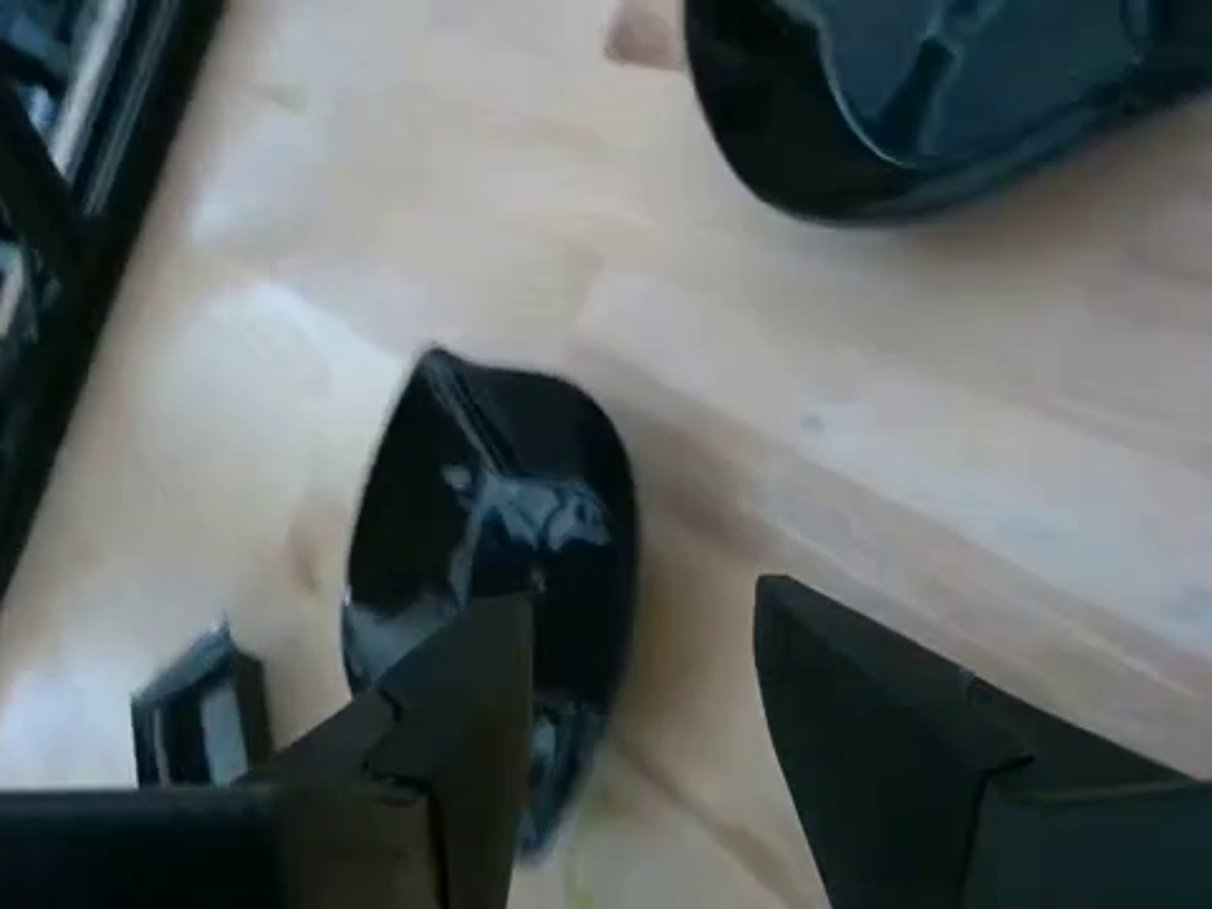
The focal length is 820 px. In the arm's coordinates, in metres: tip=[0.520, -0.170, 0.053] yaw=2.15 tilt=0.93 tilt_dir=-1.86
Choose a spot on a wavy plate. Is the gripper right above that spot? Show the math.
Wavy plate: at (491, 546)
Where the gripper would land: (793, 632)
Gap right in the picture: about -0.047 m
Gap up in the picture: about 0.018 m
Picture right, in the arm's axes = (cos(yaw), sin(yaw)) = (cos(2.15), sin(2.15)) = (-0.547, 0.837)
Picture up, in the arm's axes = (-sin(yaw), cos(yaw)) = (-0.837, -0.547)
Move = gap right * picture right + gap up * picture up = -0.047 * (-0.547, 0.837) + 0.018 * (-0.837, -0.547) = (0.011, -0.049) m
Goal = tip + move = (0.520, -0.170) + (0.011, -0.049) = (0.531, -0.219) m
Distance to move = sqrt(0.011^2 + (-0.049)^2) = 0.050 m
Lined up (within 0.02 m)? 0.050 >= 0.02, so no
